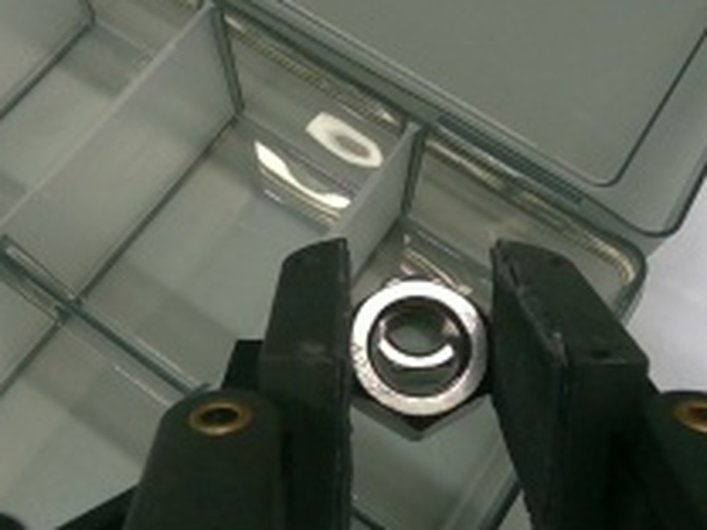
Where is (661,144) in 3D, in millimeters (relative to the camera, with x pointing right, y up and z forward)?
(71, 28, 170)

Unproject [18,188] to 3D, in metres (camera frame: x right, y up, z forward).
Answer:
(-0.080, 0.018, 0.176)

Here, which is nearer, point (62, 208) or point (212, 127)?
point (62, 208)

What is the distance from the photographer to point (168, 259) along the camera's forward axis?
6.65 inches

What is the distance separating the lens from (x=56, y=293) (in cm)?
15.4

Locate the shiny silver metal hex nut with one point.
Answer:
(419, 348)

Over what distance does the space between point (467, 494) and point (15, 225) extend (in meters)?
0.102

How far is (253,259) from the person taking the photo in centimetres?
17.0

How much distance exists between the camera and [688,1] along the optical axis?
0.626 ft

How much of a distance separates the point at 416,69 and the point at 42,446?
0.391 ft

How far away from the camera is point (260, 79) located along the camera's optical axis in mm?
175

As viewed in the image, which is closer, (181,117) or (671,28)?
(181,117)

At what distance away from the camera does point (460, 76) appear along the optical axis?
0.585ft

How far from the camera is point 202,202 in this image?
0.174 metres

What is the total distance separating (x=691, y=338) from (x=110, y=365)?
12.9 centimetres

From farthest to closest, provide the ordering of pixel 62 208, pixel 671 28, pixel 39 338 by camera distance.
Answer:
pixel 671 28 > pixel 39 338 > pixel 62 208

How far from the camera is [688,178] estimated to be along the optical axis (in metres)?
0.163

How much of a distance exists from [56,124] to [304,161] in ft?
0.205
